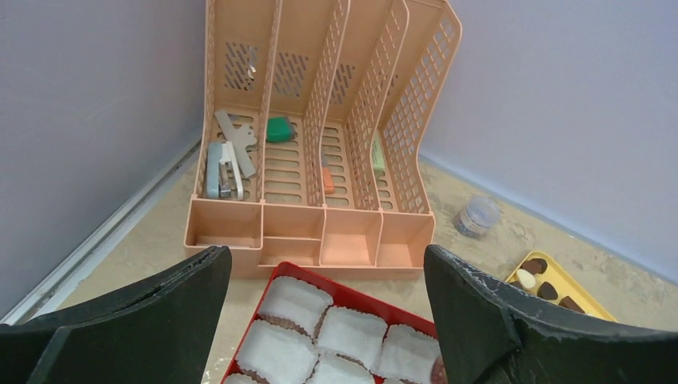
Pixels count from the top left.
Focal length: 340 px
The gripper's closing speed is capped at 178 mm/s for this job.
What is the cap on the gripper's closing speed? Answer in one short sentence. The closing speed is capped at 178 mm/s.
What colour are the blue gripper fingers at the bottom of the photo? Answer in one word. Black
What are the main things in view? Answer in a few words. Peach organizer, red tray, clear jar, yellow tray, gripper fingers
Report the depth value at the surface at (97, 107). Depth: 394 mm.
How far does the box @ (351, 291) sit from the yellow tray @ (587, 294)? It comes to 454 mm.
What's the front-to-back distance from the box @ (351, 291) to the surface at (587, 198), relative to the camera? About 238 mm further away.
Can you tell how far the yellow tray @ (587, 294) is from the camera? Approximately 598 mm.
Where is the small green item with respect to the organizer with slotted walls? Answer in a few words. Inside one of its compartments
